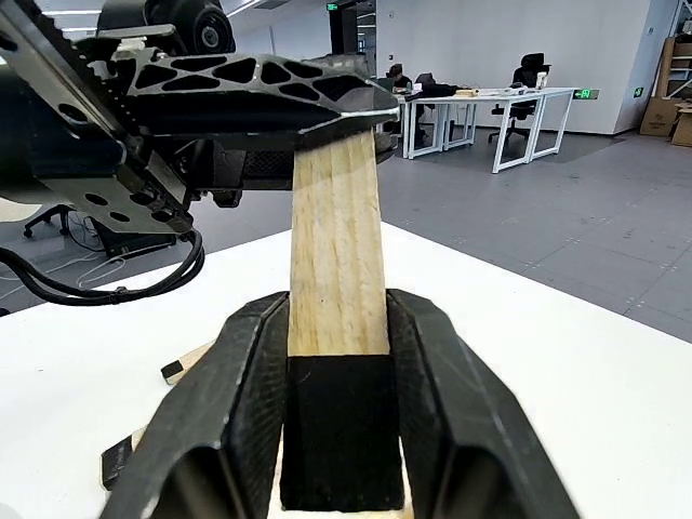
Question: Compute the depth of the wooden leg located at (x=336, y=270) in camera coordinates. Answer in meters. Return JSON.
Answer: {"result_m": 0.099}

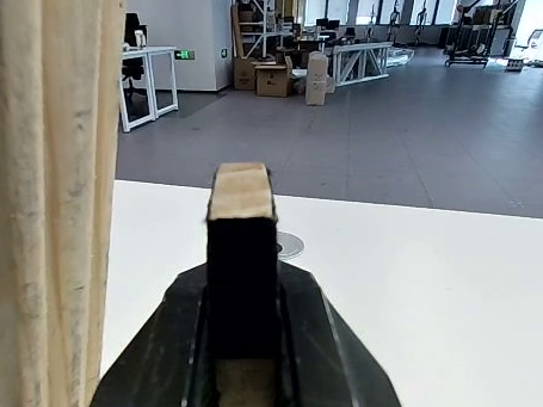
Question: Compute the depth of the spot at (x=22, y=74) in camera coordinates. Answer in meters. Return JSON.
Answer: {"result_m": 0.066}

